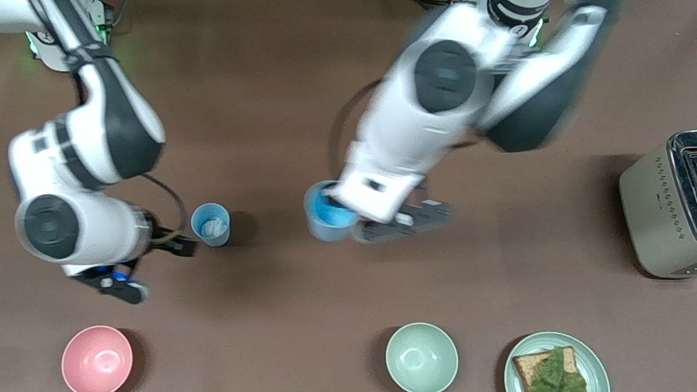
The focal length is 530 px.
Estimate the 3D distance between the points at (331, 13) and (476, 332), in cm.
83.0
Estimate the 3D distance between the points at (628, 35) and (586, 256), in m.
0.607
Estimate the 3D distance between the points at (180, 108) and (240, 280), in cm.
44.4
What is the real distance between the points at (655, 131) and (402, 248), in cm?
66.1
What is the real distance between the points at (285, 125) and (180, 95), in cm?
26.2
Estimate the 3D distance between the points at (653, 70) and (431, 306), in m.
0.817
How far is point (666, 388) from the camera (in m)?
1.001
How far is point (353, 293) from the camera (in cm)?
107.8
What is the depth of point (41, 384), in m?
1.029
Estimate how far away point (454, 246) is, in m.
1.098
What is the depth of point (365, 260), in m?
1.099
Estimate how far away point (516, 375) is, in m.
1.006
